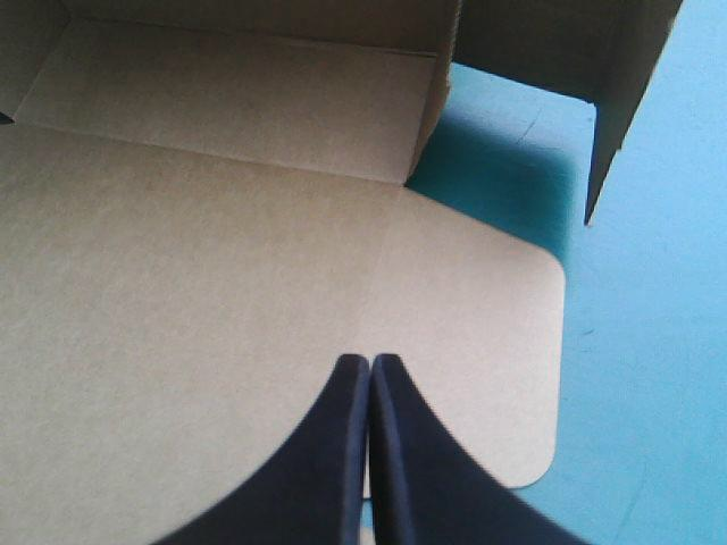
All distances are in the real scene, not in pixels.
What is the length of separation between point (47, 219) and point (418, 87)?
0.789ft

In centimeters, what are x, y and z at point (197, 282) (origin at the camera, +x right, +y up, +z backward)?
(-8.9, -1.9, -30.2)

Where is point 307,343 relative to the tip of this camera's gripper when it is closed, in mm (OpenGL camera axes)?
(-29, -16, -158)

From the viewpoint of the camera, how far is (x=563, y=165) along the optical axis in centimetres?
34.5

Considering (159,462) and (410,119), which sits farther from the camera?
(410,119)

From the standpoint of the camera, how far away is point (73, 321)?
28.9 centimetres

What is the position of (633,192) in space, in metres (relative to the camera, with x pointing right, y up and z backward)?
(0.159, 0.032, -0.331)

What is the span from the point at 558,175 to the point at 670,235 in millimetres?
70

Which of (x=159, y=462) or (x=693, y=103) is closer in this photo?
(x=159, y=462)

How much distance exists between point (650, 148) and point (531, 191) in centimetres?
8.5

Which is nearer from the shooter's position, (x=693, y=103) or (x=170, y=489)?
(x=170, y=489)

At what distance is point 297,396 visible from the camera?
10.41 inches

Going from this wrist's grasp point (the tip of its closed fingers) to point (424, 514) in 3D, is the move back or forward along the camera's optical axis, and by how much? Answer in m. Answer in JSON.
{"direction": "back", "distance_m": 0.057}

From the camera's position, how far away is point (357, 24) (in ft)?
1.206

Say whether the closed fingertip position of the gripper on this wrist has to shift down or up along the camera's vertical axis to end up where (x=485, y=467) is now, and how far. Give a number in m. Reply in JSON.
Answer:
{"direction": "down", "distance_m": 0.063}

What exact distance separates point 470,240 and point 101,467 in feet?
0.696

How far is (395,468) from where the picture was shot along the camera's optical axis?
77 millimetres

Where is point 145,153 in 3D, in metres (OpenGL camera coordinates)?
(-0.136, 0.058, -0.356)

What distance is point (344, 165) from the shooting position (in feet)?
1.130

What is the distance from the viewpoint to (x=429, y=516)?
65 millimetres

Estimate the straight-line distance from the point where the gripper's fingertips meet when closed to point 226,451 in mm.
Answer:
155

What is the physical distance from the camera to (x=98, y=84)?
384 mm

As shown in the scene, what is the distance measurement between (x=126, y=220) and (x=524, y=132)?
25.0 centimetres

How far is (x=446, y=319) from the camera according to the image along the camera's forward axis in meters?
0.286

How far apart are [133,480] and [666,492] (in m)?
0.227
